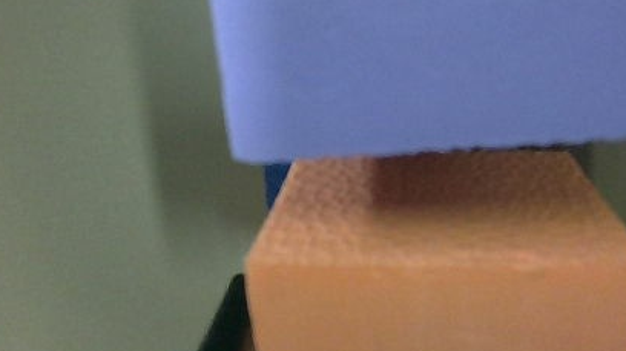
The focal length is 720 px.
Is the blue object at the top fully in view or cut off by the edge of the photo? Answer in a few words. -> Cut off by the edge
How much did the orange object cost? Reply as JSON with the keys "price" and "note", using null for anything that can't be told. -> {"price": null, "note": "The photo doesn't show what the orange object cost."}
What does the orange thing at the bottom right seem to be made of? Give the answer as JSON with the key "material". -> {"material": "possibly foam or soft plastic"}
